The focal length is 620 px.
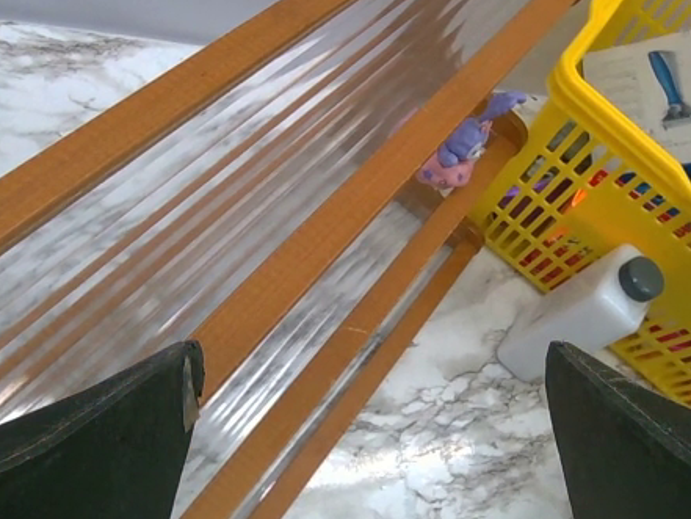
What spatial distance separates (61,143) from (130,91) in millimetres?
393

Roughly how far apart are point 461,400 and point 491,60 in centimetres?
33.8

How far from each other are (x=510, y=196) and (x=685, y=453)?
1.710 ft

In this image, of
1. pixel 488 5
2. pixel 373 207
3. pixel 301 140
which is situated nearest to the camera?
pixel 373 207

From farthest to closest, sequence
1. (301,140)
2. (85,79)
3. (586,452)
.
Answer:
(85,79) > (301,140) > (586,452)

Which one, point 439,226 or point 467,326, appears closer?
point 439,226

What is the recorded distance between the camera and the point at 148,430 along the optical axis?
121 millimetres

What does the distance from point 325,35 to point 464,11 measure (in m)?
0.10

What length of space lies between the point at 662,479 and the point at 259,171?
224 mm

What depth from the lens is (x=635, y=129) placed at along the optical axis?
1.422ft

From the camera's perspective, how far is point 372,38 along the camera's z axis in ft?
1.10

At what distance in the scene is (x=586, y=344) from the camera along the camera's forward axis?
0.50m

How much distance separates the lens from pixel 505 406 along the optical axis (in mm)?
580

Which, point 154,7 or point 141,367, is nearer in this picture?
point 141,367

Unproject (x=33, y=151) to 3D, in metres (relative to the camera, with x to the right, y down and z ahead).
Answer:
(-0.263, -0.091, 0.543)

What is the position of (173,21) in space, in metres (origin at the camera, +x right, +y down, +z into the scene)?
(-0.169, -0.235, 0.626)

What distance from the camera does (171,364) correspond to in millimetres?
134

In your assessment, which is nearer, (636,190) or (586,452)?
(586,452)

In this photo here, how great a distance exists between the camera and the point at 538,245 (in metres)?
0.59

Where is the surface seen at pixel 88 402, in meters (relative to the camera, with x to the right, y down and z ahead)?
(-0.043, 0.024, 0.106)

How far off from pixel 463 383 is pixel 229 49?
0.40 meters

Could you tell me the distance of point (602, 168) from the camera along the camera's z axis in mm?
483

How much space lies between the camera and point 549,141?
49.6 centimetres
